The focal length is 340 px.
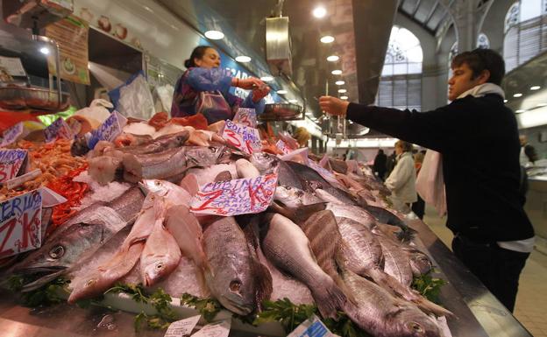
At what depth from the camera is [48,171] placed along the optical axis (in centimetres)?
206

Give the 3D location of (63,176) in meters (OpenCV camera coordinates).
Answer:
(-1.20, 0.04, 1.94)

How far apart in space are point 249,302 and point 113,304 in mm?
508

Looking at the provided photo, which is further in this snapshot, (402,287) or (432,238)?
(432,238)

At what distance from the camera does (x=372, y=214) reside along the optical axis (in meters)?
2.02

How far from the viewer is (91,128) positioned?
279cm

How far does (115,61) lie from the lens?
4598 mm

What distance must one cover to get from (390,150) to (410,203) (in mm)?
25610

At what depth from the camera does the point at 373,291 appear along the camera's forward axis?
110 cm

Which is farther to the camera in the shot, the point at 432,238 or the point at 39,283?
the point at 432,238

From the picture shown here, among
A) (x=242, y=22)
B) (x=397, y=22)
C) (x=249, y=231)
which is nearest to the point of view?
(x=249, y=231)

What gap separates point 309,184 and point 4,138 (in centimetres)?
242

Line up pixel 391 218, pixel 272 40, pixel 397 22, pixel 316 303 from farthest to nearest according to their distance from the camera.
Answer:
pixel 397 22 > pixel 272 40 > pixel 391 218 > pixel 316 303

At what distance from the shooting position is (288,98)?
12.4 m

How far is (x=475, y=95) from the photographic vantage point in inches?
92.4

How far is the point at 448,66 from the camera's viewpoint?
94.6 ft

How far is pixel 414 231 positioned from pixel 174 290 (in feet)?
4.72

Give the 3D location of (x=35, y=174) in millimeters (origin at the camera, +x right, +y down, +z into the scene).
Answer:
(-1378, 36, 1975)

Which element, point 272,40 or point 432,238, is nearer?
point 432,238

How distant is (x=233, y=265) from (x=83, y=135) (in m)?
1.99

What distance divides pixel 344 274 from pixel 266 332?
0.34 metres

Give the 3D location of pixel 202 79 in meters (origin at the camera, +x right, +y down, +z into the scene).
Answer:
(-0.62, -0.79, 3.00)

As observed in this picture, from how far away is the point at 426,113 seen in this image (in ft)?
7.69
